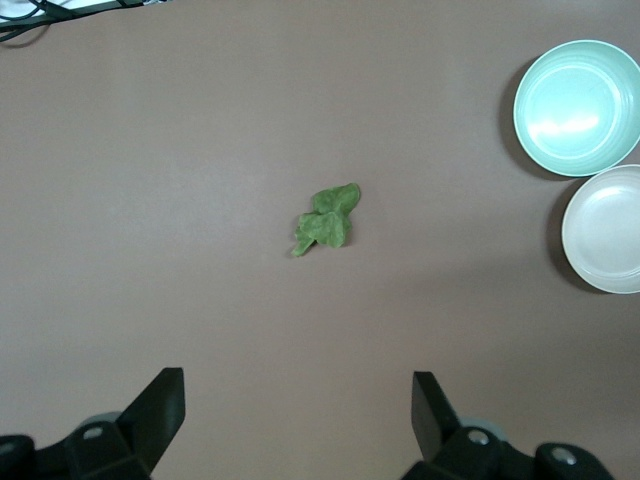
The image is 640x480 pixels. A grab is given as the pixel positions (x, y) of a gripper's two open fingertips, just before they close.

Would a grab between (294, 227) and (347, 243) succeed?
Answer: Yes

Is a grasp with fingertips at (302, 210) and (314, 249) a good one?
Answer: Yes

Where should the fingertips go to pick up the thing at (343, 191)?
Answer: [[297, 218], [352, 226]]

